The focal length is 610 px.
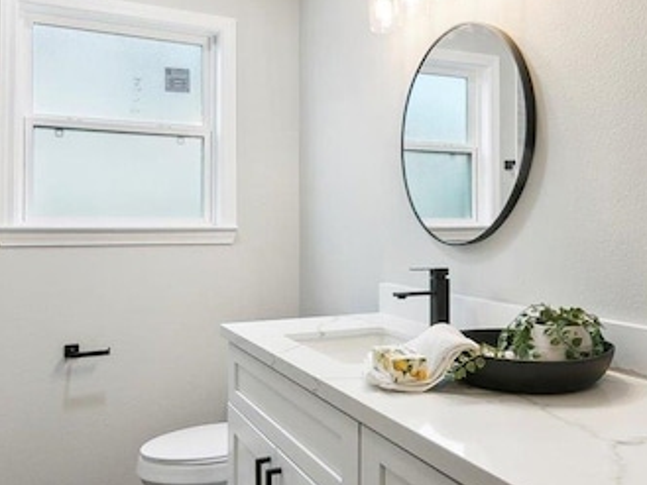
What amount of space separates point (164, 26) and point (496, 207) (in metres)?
1.83

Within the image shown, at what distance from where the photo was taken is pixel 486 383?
1.13m

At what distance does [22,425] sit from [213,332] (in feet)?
2.57

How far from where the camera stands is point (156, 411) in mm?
2737

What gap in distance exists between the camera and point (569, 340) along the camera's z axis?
44.6 inches

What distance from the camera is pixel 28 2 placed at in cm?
252

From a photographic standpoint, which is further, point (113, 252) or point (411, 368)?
point (113, 252)

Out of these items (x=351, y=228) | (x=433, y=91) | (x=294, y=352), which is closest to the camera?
(x=294, y=352)

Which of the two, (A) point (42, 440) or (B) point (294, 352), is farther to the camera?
(A) point (42, 440)

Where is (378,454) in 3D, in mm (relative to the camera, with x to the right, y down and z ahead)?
(97, 355, 1038)

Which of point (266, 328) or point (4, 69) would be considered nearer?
point (266, 328)

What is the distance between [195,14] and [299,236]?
1.09 metres

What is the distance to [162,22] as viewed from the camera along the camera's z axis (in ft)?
8.88

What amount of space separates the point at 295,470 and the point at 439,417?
547 millimetres

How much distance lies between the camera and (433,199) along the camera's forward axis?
1.87 m

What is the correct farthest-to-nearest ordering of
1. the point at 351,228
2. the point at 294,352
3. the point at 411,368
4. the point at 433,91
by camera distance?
1. the point at 351,228
2. the point at 433,91
3. the point at 294,352
4. the point at 411,368

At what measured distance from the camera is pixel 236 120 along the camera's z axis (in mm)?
2823

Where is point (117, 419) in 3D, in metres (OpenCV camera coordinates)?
(-0.84, 0.73, 2.68)

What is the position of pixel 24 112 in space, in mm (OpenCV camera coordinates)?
(-1166, -518, 2566)

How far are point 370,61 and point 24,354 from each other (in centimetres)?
175

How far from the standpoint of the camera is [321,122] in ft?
8.84

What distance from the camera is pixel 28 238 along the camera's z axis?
2535 millimetres

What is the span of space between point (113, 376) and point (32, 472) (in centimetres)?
45
